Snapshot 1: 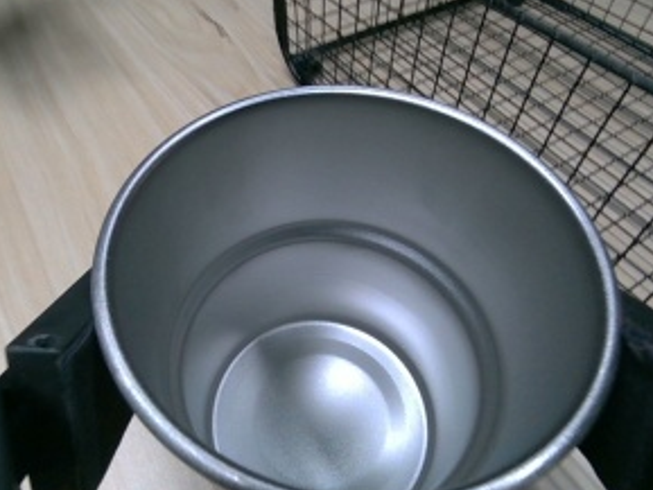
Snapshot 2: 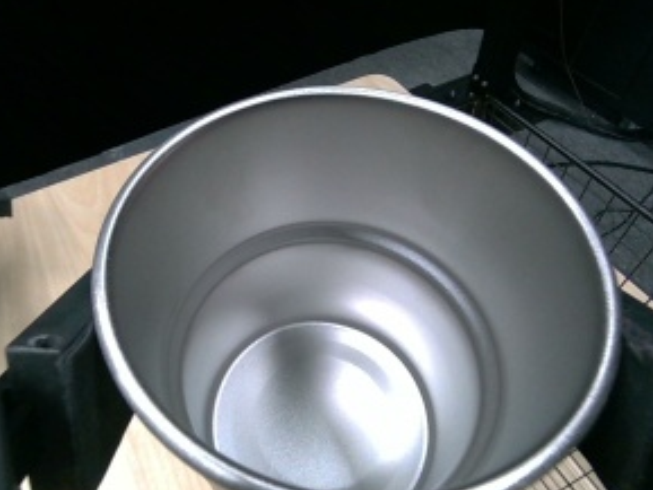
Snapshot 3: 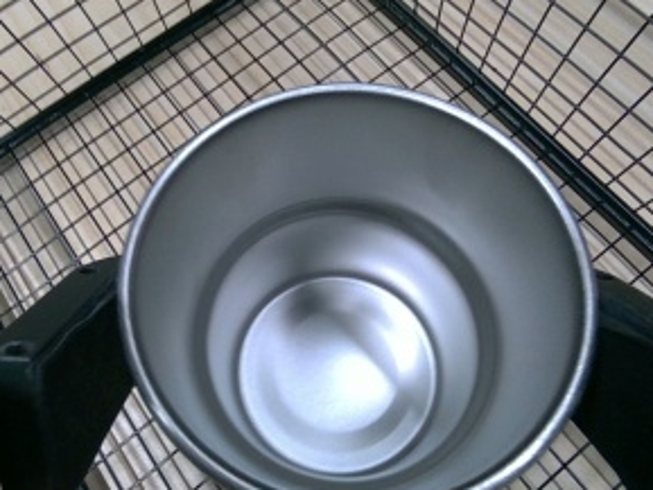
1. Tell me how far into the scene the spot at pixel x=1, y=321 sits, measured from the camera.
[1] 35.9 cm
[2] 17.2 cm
[2] 17.2 cm
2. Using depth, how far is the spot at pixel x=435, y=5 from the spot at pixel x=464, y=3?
1.2 cm.
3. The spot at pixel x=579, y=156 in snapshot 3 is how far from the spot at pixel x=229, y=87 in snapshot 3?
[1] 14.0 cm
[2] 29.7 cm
[1] 14.0 cm
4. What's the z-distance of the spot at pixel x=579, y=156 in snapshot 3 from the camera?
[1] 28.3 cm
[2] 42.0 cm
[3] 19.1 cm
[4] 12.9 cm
[3] 19.1 cm
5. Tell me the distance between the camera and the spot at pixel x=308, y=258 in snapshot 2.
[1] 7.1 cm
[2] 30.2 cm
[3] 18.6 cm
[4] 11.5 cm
[4] 11.5 cm
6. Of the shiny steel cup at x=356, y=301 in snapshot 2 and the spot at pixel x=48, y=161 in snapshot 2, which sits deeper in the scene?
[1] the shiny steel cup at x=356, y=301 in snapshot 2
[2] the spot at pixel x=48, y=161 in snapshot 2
[2] the spot at pixel x=48, y=161 in snapshot 2
